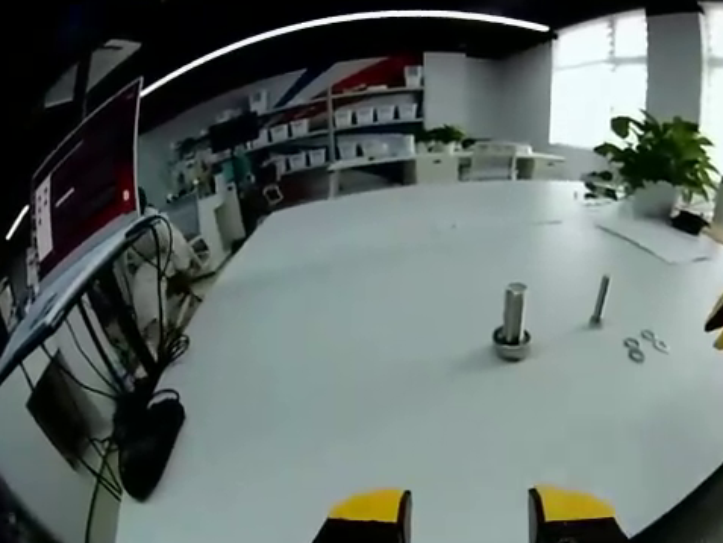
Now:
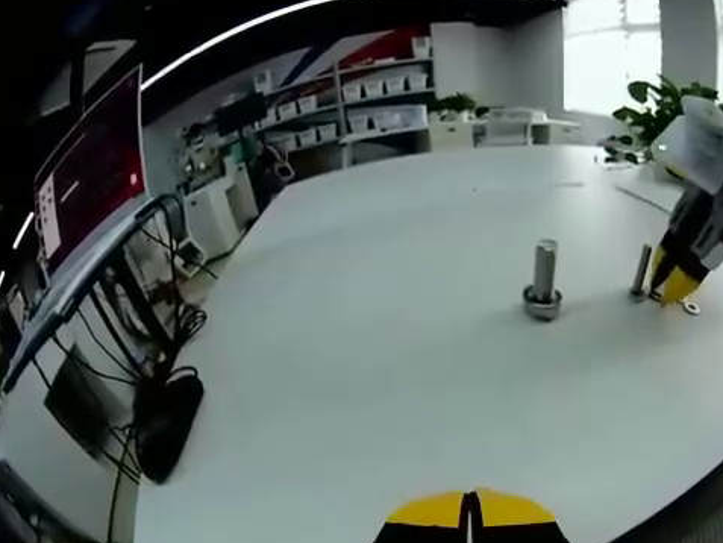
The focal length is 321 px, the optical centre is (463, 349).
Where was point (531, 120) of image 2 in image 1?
[515, 154]
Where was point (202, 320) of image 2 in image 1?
[185, 345]
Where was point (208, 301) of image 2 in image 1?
[191, 324]
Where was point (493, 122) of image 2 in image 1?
[478, 154]
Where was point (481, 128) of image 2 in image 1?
[466, 160]
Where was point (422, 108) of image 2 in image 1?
[410, 138]
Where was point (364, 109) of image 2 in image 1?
[354, 136]
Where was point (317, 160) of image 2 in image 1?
[305, 185]
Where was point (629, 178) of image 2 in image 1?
[608, 215]
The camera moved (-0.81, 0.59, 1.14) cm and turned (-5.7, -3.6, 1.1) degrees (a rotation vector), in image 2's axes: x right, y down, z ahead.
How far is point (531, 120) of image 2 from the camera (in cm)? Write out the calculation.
Same point in image 1: (515, 154)
Lens distortion: too large to triangulate
Depth by eye ≈ 248.6 cm
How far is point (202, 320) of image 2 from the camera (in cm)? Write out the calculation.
Same point in image 1: (185, 345)
Lens distortion: too large to triangulate
Depth by eye ≈ 30.8 cm
